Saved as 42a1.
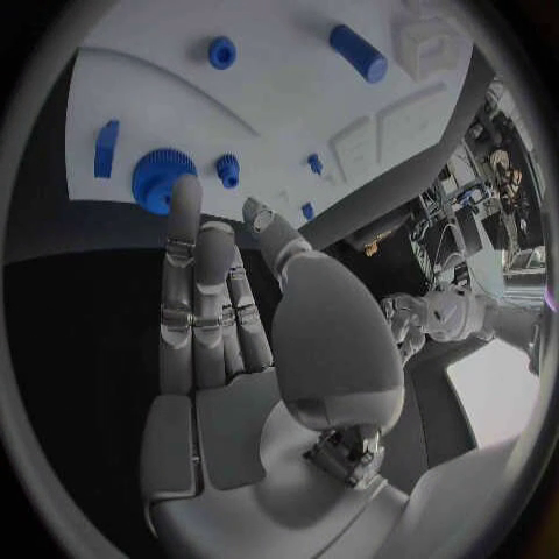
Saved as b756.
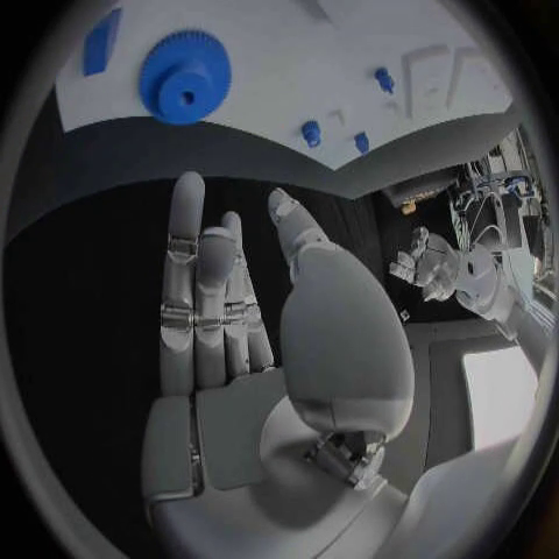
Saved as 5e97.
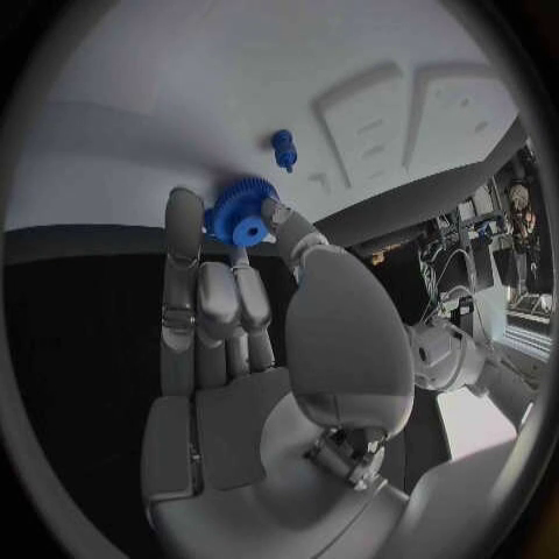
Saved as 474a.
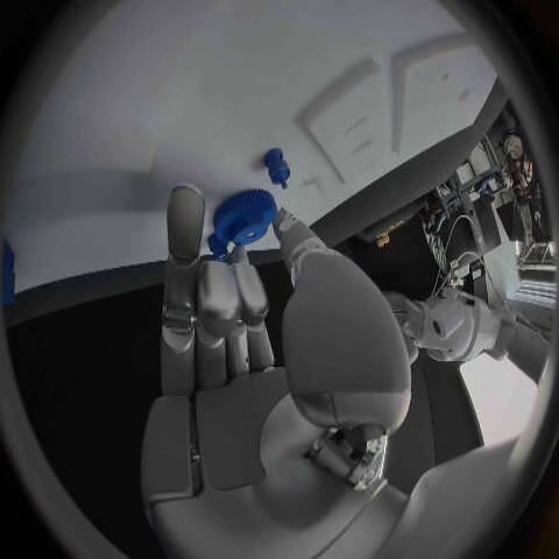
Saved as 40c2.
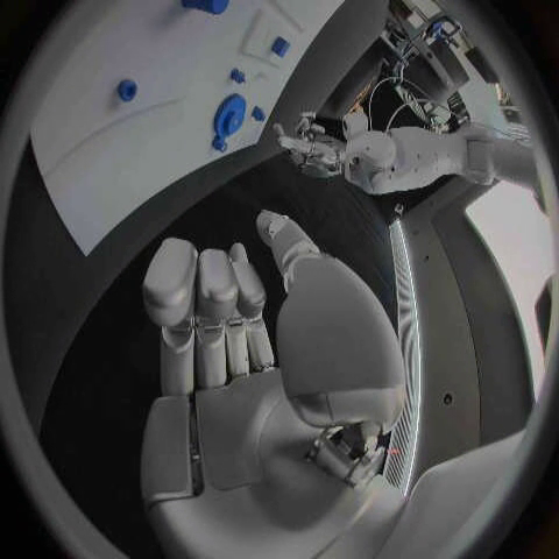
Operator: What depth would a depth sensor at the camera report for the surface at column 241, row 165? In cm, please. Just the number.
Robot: 37.6
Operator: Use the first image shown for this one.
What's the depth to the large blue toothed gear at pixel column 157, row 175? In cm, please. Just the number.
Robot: 9.0
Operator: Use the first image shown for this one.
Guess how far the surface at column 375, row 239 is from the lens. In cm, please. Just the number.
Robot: 132.3
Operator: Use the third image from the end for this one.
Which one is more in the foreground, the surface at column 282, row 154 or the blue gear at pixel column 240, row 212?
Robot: surface at column 282, row 154
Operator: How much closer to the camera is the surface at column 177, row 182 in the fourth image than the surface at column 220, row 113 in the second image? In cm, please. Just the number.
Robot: 2.8
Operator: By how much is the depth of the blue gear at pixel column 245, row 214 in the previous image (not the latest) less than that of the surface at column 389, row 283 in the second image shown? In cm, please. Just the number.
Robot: 209.1
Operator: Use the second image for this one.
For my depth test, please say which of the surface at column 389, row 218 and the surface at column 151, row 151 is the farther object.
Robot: surface at column 389, row 218
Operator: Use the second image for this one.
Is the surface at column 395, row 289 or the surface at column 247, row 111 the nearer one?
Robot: surface at column 247, row 111
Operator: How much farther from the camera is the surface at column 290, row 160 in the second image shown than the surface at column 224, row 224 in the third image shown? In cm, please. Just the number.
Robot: 10.9
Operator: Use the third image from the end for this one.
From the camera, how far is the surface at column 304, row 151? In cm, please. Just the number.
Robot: 9.8
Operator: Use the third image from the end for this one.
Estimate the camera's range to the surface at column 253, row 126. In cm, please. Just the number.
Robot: 7.1
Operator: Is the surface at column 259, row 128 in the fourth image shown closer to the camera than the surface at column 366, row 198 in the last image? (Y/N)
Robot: Y
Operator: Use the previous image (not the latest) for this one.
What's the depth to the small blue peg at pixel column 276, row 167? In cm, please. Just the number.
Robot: 8.6
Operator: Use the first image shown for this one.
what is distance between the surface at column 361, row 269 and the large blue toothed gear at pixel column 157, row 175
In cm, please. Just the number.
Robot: 278.4
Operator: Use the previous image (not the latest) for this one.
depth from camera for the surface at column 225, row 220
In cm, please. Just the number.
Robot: 11.7
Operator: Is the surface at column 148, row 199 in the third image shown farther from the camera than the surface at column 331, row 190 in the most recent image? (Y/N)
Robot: N
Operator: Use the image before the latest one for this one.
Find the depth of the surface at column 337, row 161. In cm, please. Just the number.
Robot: 10.6
